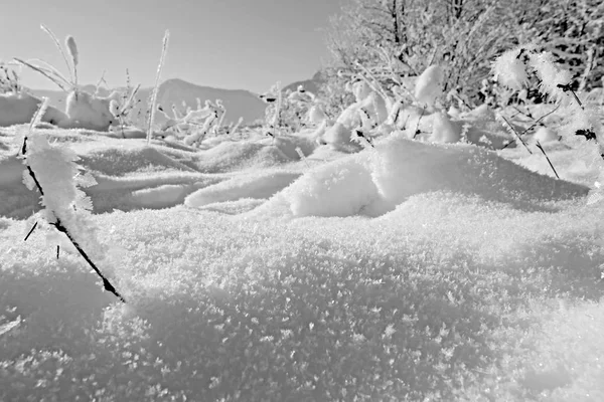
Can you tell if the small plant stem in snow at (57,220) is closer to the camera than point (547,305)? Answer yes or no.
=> Yes
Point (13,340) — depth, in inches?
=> 13.4 in
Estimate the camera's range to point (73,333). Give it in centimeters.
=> 35.8 cm
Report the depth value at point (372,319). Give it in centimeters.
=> 42.9 cm
